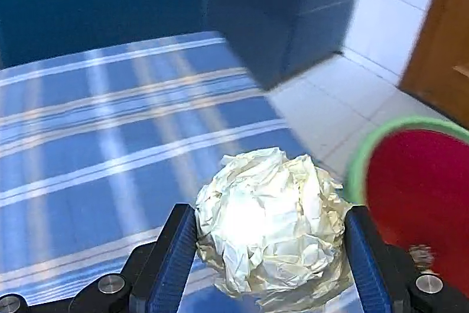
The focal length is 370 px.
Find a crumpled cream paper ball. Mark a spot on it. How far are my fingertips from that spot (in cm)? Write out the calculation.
Where the fingertips would meet: at (273, 213), depth: about 13.1 cm
Crumpled cream paper ball: at (277, 223), depth: about 10.0 cm
Ahead = object depth - fingertip depth = 10.0 - 13.1 = -3.1 cm
Right of the fingertips: about 0.1 cm
Down from the fingertips: about -0.5 cm
Total distance = sqrt(ahead^2 + right^2 + down^2) = sqrt((-3.1)^2 + 0.1^2 + (-0.5)^2) = 3.1 cm
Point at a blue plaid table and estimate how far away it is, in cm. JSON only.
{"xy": [46, 129], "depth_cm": 26.3}
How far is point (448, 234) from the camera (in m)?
0.436
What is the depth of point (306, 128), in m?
1.161
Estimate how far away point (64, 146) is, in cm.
25.4
